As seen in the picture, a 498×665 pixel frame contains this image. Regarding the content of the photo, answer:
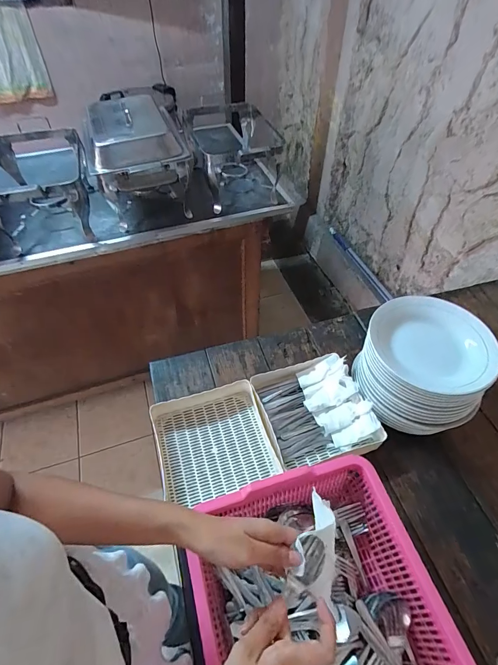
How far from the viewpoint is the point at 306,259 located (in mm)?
2007

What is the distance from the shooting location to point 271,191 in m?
1.068

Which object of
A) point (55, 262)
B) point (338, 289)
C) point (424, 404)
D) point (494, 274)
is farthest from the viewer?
point (338, 289)

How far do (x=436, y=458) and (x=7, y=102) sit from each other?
2.495 metres

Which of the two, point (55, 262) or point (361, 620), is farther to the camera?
point (55, 262)

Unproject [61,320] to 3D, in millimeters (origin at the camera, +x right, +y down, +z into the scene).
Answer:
(-646, -42, 1171)

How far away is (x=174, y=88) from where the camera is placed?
1.821m

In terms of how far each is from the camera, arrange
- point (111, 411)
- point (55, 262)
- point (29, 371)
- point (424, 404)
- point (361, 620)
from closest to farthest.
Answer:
point (361, 620), point (424, 404), point (55, 262), point (29, 371), point (111, 411)

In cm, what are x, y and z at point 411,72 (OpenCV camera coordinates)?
(59.2, -94.9, 124.0)

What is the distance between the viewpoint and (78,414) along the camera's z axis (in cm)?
142.1

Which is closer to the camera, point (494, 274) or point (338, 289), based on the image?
point (494, 274)

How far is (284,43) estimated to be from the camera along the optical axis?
2020 millimetres

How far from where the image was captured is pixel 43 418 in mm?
1384

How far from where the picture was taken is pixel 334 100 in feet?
5.296

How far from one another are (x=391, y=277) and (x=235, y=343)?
1079 mm

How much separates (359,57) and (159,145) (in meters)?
1.153

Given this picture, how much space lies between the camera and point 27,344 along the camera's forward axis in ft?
3.886

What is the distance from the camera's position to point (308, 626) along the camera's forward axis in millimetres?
341

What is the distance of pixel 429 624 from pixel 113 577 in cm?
44.4

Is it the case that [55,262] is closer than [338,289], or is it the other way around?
[55,262]

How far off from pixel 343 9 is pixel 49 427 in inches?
87.53

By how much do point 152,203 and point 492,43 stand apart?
1066mm

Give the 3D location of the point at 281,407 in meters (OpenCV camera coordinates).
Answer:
(0.069, 0.160, 0.727)
